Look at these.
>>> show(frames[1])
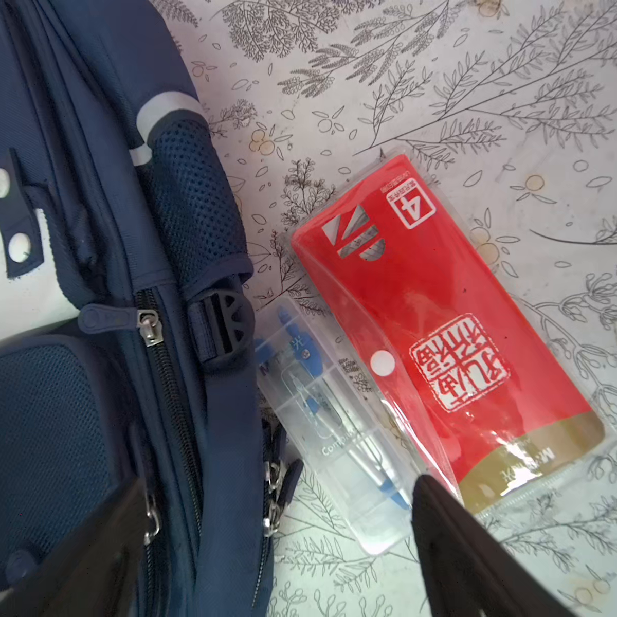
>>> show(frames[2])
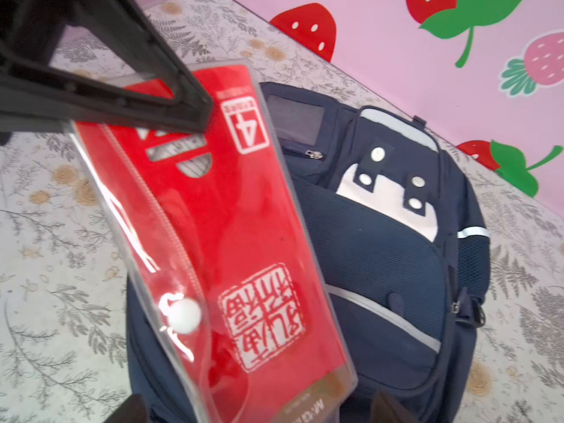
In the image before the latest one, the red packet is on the right.
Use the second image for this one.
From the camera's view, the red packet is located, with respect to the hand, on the left.
